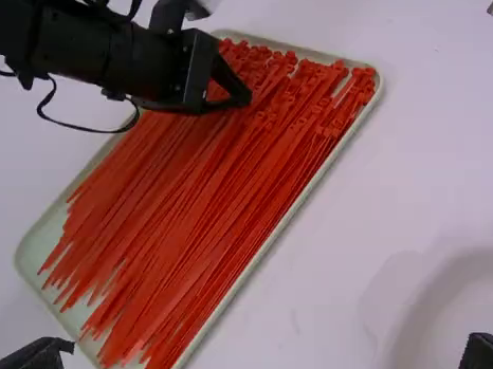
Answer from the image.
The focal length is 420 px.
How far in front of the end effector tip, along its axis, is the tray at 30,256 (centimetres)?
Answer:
31.6
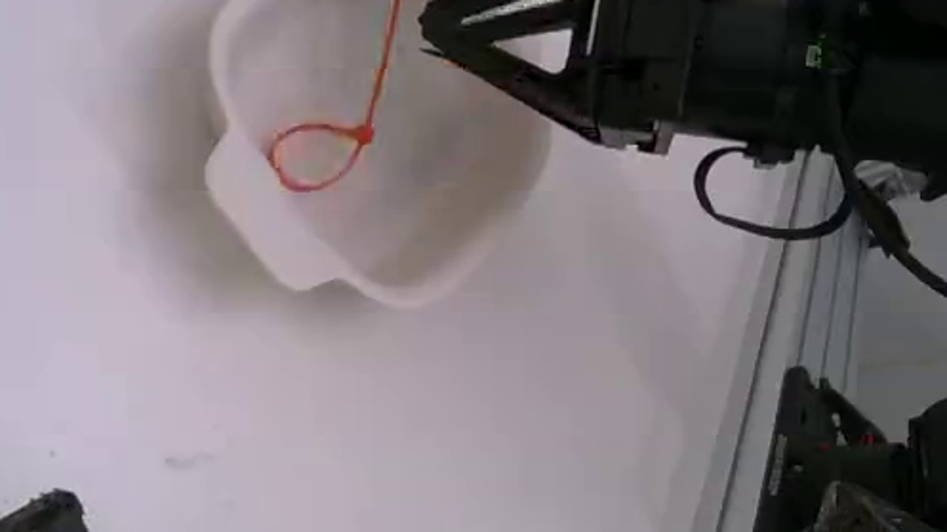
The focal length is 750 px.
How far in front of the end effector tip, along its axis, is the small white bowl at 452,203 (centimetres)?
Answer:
27.9
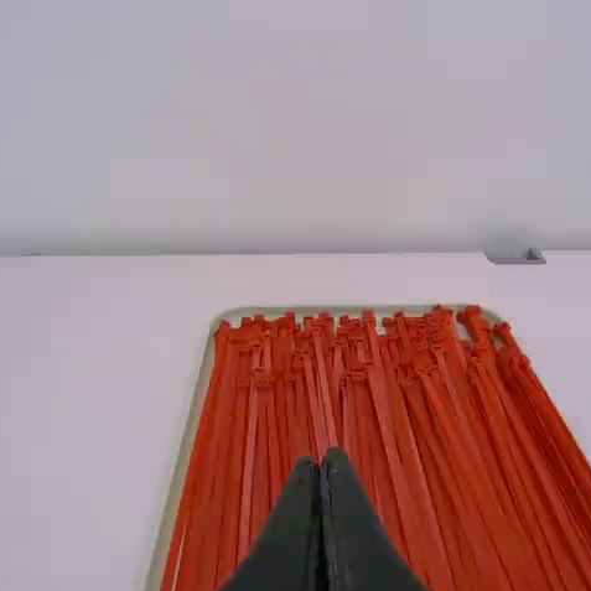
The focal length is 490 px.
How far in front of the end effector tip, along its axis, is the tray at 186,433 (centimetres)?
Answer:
19.0
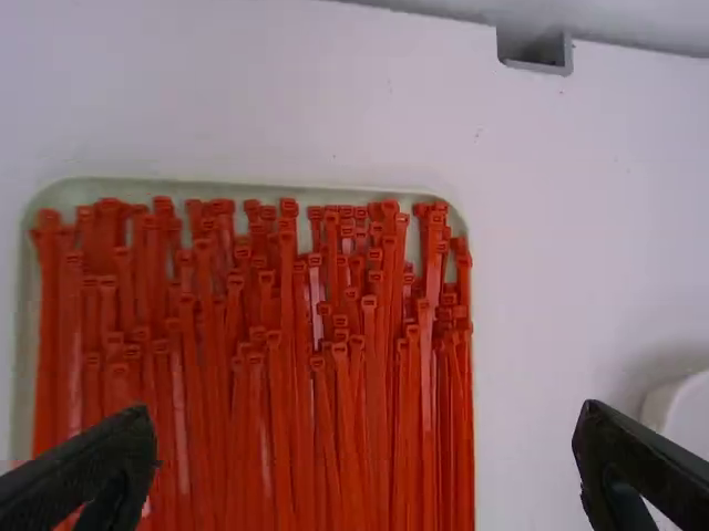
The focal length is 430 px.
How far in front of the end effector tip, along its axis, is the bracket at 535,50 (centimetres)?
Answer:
32.8
